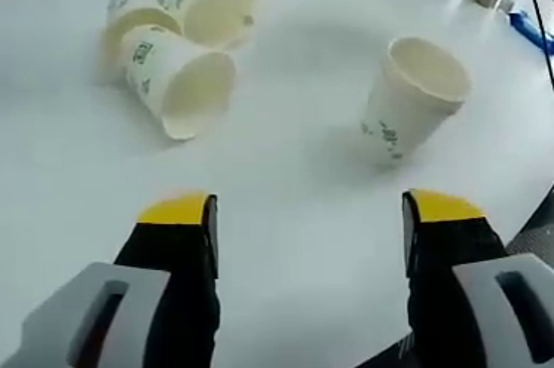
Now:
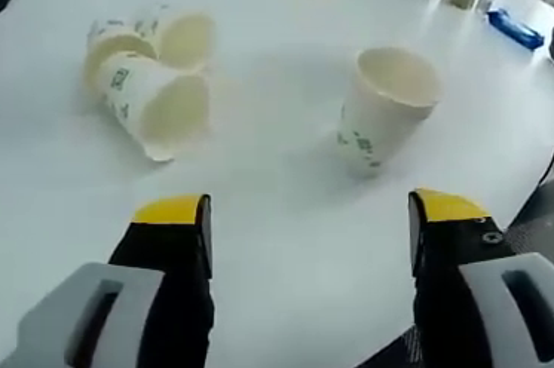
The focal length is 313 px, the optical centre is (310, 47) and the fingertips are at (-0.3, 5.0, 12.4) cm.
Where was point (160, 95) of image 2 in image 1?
[183, 72]
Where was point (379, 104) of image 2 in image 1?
[409, 96]
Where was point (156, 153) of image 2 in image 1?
[176, 131]
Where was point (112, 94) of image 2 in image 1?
[133, 67]
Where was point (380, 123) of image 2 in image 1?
[407, 116]
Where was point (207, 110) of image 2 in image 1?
[231, 88]
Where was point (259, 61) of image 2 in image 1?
[284, 42]
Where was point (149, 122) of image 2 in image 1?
[170, 99]
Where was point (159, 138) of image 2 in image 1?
[180, 115]
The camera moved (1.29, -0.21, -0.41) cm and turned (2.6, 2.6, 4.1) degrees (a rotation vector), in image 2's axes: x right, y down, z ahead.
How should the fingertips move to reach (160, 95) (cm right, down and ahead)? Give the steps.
In image 1: (183, 72)
Lens distortion: too large to triangulate
Depth ~ 19.9 cm
Right of the camera ~ -10.4 cm
Down from the camera ~ 3.4 cm
Offset = (right, down, depth) - fingertips = (-10.4, 3.4, 19.9) - (-0.3, 5.0, 12.4) = (-10.1, -1.6, 7.5) cm
Between the fingers? no
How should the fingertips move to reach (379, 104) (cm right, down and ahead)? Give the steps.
In image 1: (409, 96)
Lens distortion: too large to triangulate
Depth ~ 20.2 cm
Right of the camera ~ 4.6 cm
Down from the camera ~ 3.8 cm
Offset = (right, down, depth) - fingertips = (4.6, 3.8, 20.2) - (-0.3, 5.0, 12.4) = (4.9, -1.2, 7.8) cm
Between the fingers? no
